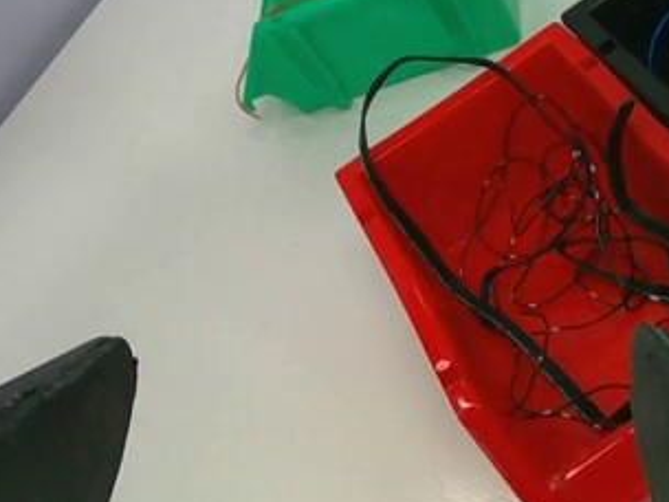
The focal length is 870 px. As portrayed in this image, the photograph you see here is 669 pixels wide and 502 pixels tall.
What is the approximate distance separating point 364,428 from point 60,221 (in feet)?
1.06

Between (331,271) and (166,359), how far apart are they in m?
0.11

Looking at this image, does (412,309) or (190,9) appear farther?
(190,9)

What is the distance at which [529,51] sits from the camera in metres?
0.37

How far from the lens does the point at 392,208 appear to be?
379 millimetres

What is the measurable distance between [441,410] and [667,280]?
4.51 inches

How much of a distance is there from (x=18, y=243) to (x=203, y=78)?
0.18 meters

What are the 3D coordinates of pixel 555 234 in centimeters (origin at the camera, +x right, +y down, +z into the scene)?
(9.6, -0.7, 37.2)

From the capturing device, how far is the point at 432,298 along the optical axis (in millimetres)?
334

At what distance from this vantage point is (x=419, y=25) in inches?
18.79

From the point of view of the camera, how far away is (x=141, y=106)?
65.9 centimetres

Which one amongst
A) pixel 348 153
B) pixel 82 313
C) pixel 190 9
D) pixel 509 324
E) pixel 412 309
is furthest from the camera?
pixel 190 9

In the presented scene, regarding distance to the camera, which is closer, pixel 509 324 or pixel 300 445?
pixel 509 324

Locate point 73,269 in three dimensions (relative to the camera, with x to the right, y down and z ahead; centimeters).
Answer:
(-17.2, 1.2, 59.2)

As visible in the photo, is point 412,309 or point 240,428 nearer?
point 412,309

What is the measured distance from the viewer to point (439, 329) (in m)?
0.32

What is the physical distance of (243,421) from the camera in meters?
0.45

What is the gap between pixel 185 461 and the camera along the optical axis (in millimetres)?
451

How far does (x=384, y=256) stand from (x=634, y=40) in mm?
151

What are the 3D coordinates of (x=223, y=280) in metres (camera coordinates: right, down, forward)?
(-0.063, 0.017, 0.510)

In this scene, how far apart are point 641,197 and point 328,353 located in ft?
0.58

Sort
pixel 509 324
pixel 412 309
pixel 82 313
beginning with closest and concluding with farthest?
pixel 412 309 → pixel 509 324 → pixel 82 313

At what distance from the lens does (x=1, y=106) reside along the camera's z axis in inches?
30.60
